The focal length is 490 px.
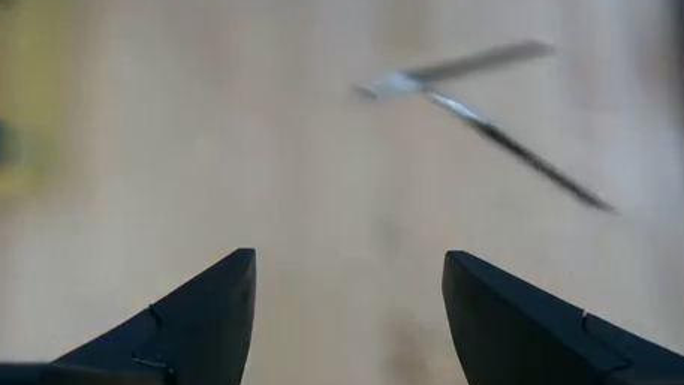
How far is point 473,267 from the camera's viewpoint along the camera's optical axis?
9.8 cm

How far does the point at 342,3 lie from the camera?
34.4cm

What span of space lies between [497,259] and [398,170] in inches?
3.50

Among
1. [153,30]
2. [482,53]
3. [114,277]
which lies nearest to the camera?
[114,277]

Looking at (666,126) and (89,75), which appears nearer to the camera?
(89,75)

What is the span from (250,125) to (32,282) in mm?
170

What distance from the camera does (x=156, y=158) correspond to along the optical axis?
1.018 feet

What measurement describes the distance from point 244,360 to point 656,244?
0.349 metres

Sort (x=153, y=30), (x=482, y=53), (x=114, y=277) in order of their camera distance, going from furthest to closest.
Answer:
1. (x=482, y=53)
2. (x=153, y=30)
3. (x=114, y=277)

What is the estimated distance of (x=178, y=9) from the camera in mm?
327

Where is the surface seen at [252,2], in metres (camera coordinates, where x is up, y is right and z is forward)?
(0.134, -0.064, 0.335)

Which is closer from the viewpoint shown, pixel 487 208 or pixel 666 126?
pixel 487 208

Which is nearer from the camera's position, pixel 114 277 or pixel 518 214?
pixel 114 277

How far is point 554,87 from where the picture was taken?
0.358 m

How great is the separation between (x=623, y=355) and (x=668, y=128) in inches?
14.46

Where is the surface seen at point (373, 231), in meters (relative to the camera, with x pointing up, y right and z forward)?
(-0.026, 0.020, 0.323)

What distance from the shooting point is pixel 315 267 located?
31.5 cm

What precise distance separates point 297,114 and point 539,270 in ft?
0.636

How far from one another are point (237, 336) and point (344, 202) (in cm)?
23.9

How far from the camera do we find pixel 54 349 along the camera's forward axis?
284mm

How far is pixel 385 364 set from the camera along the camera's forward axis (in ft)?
1.023

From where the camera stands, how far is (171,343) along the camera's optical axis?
0.204ft

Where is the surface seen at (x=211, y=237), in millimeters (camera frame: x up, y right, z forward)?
(-29, -85, 308)
